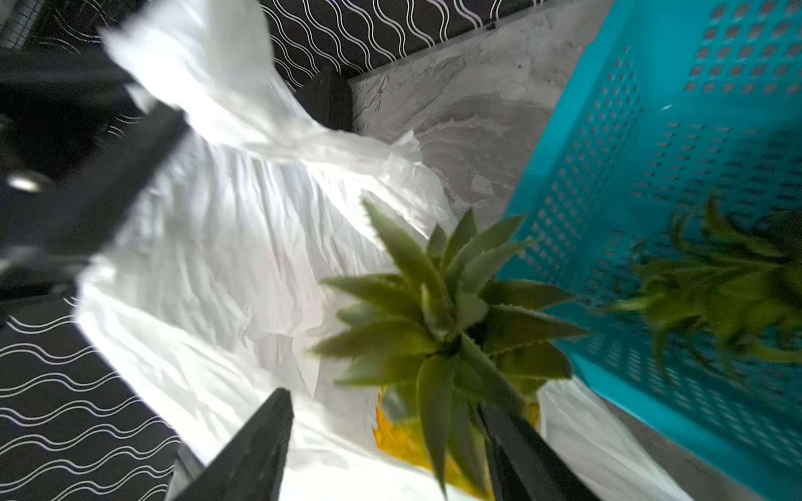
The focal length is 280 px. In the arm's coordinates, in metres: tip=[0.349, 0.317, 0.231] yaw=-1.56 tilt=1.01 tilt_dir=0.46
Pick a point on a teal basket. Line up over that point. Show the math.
Teal basket: pixel (694, 130)
Spot straight below the gripper: (522, 387)
Error right in the image ≈ 0.169 m
Error up in the image ≈ 0.190 m
Image right, in the arm's axes = (cos(yaw), sin(yaw)) = (cos(-1.56), sin(-1.56)) = (0.011, -1.000)
Image up, in the arm's axes = (-sin(yaw), cos(yaw)) = (1.000, 0.011)
Move = error right × image right + error up × image up = 0.169 × (0.011, -1.000) + 0.190 × (1.000, 0.011) = (0.192, -0.167) m
Target = tip + move = (0.349, 0.317) + (0.192, -0.167) = (0.541, 0.150) m
Distance to move = √(0.192² + (-0.167)²) = 0.254 m
Lined up before the move (within 0.02 m)? 0.254 ≥ 0.02, so no
